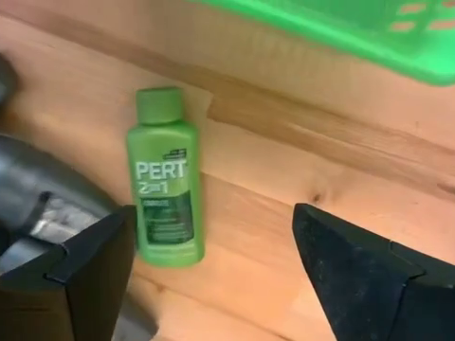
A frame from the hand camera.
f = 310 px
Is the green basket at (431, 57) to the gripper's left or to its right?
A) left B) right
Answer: B
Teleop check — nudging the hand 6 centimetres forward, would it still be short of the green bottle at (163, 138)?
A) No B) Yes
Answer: A
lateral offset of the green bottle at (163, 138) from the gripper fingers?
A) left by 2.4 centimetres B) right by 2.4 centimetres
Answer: A
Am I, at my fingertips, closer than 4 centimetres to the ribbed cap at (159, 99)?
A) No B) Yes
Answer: A
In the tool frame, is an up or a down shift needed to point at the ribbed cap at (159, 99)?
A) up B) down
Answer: A
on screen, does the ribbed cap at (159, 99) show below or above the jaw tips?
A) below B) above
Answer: B
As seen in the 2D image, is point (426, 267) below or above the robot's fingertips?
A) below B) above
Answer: A
